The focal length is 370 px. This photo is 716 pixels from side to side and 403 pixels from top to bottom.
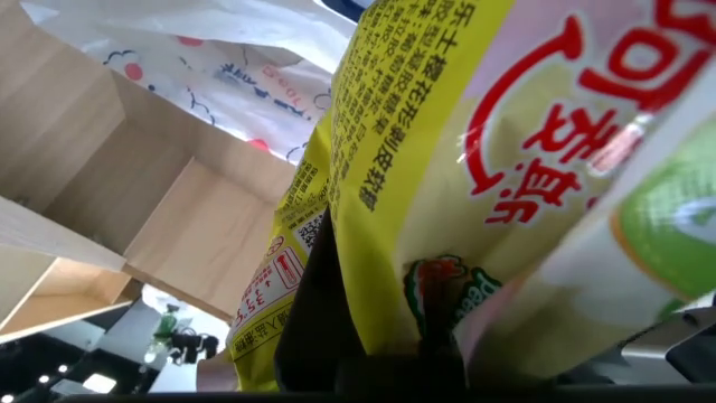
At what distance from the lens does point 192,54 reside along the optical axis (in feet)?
1.090

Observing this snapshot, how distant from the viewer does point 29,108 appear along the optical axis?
439mm

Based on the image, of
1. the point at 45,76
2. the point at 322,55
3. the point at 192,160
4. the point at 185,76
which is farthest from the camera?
the point at 192,160

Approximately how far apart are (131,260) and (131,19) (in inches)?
21.30

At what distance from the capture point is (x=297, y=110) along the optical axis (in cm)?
35.6

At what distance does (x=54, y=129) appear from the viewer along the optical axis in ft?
1.670

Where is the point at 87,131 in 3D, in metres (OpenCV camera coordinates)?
(-0.442, -0.115, 0.593)

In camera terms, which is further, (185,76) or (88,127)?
(88,127)

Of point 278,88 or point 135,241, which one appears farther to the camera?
point 135,241

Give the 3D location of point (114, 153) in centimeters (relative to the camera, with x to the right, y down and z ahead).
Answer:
(-44.9, -8.8, 67.0)

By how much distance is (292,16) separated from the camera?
23.6cm

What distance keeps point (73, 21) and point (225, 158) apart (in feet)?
1.341

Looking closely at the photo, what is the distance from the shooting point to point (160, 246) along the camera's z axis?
69.3 centimetres

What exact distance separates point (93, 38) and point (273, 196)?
47.2 centimetres

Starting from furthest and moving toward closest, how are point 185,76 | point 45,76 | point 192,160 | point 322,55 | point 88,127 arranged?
point 192,160 > point 88,127 > point 45,76 > point 185,76 > point 322,55

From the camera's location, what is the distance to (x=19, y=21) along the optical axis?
1.153 ft

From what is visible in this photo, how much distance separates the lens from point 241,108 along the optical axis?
34.0 centimetres

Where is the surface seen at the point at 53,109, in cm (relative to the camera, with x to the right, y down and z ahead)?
(-40.3, -12.3, 47.9)

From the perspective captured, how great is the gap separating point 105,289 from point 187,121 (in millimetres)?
1098

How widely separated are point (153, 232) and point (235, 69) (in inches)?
18.71

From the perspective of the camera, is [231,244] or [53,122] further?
[231,244]

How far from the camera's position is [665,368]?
437 mm

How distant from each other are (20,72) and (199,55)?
8.90 inches
